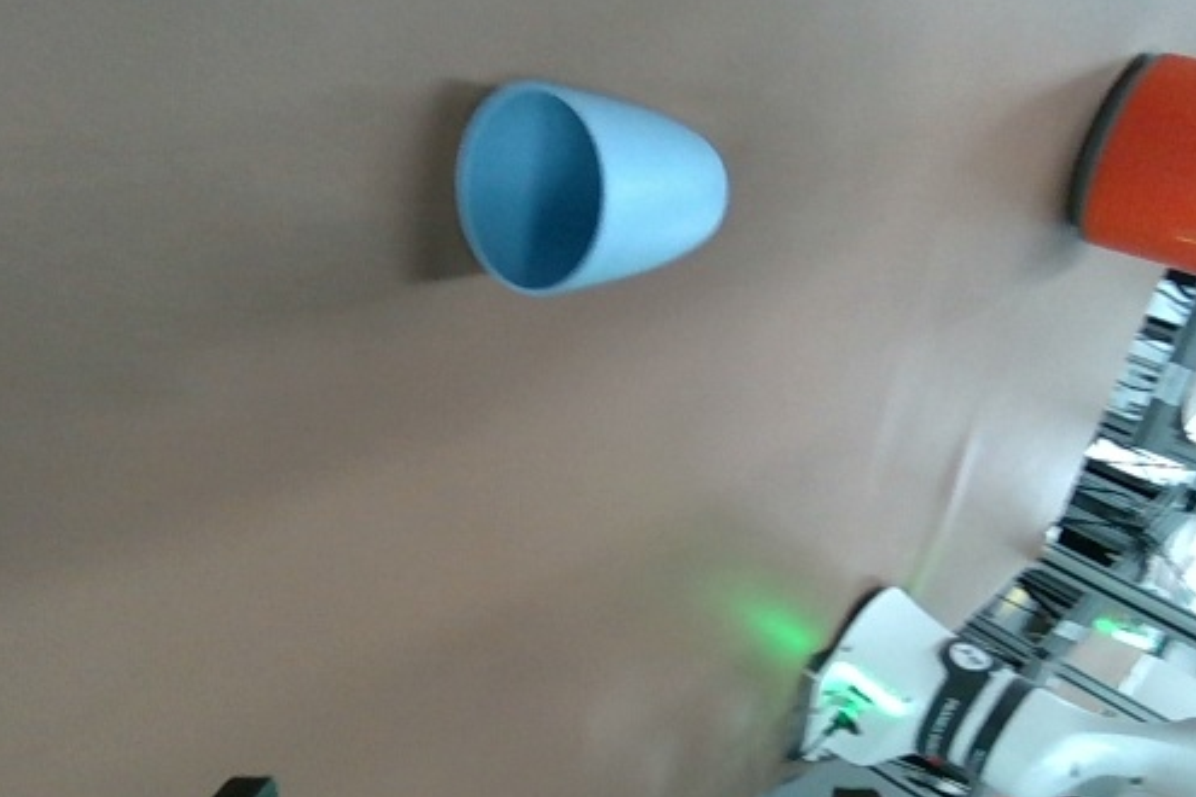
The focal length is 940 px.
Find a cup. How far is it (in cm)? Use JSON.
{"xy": [549, 225], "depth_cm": 39.3}
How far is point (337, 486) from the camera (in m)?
0.40
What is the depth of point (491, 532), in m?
0.49
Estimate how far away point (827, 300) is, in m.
0.64
